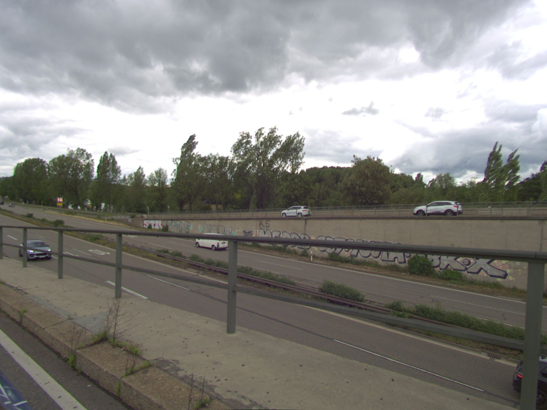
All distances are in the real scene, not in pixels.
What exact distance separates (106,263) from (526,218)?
1449 inches

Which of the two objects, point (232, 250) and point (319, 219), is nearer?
point (319, 219)

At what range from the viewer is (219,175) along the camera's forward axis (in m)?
62.4

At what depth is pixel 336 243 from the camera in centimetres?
3801

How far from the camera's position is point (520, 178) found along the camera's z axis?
4107 centimetres

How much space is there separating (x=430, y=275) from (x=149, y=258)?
2744 cm

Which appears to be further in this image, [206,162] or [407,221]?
[206,162]

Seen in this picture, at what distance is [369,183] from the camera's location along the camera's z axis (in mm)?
44840

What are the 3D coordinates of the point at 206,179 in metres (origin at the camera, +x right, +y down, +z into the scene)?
(-12.08, -4.47, 61.19)

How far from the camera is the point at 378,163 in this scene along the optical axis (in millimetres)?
46728

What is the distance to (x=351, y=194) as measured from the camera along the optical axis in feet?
152

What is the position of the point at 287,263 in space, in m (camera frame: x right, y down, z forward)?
(1.52, 6.15, 37.01)

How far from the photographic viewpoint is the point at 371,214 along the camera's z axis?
139 ft

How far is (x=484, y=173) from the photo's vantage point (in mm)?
38177

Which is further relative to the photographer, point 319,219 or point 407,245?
point 319,219

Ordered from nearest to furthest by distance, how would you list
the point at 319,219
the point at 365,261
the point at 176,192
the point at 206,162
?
the point at 365,261 → the point at 319,219 → the point at 206,162 → the point at 176,192

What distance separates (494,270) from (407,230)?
757 centimetres

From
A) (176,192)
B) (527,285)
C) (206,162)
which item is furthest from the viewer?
(176,192)

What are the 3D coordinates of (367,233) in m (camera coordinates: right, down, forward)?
(9.73, 2.90, 35.72)

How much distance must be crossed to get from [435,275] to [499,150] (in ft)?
55.2

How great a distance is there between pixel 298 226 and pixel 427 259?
14.8m

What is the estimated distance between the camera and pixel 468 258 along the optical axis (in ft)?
98.0

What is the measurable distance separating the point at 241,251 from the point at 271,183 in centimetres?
2145
